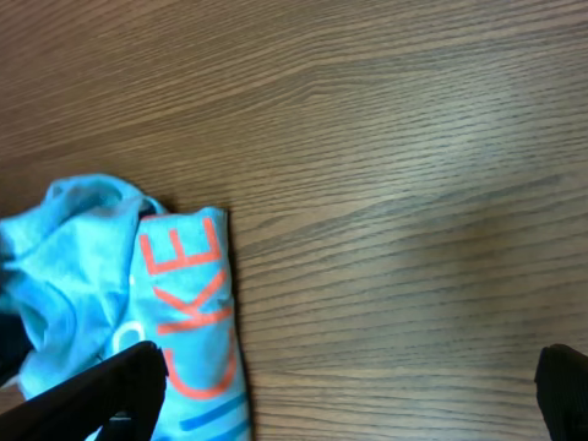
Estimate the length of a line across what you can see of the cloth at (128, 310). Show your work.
True size ≈ 16.5 cm
Edge pixels: (25, 323), (232, 299)
Size in pixels = √((232 - 25)² + (323 - 299)²) = 208 px
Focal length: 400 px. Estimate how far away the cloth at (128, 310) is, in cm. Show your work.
Depth = focal length · true size / size in pixels = 400 · 16.5 / 208 = 31.7 cm
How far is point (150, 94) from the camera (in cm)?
32.0
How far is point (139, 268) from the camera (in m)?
0.299
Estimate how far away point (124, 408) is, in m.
0.079
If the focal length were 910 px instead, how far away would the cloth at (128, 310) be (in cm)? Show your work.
Depth = focal length · true size / size in pixels = 910 · 16.5 / 208 = 72.2 cm
